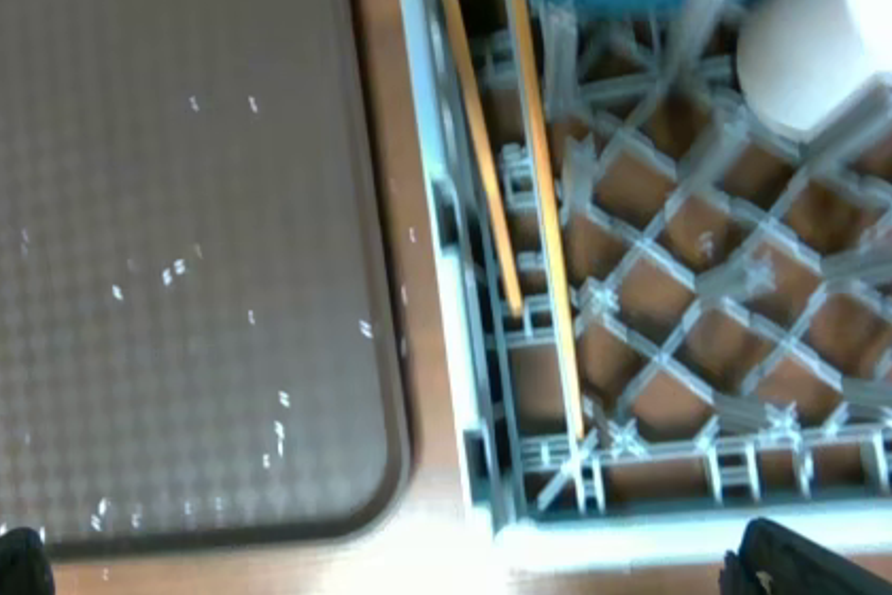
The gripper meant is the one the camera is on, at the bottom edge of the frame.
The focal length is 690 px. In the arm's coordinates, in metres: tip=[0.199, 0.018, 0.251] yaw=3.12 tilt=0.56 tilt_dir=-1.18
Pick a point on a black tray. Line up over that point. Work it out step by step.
Black tray: at (164, 402)
Spot straight below the gripper: (491, 456)
Gap right in the picture: about -0.191 m
Gap up in the picture: about 0.017 m
Picture right, in the arm's axes = (cos(yaw), sin(yaw)) = (cos(3.12), sin(3.12)) = (-1.000, 0.022)
Picture up, in the arm's axes = (-sin(yaw), cos(yaw)) = (-0.022, -1.000)
Move = gap right * picture right + gap up * picture up = -0.191 * (-1.000, 0.022) + 0.017 * (-0.022, -1.000) = (0.191, -0.021) m
Goal = tip + move = (0.199, 0.018) + (0.191, -0.021) = (0.390, -0.003) m
Length of the move = sqrt(0.191^2 + (-0.021)^2) = 0.192 m
Lined up already (within 0.02 m)? 0.192 >= 0.02, so no
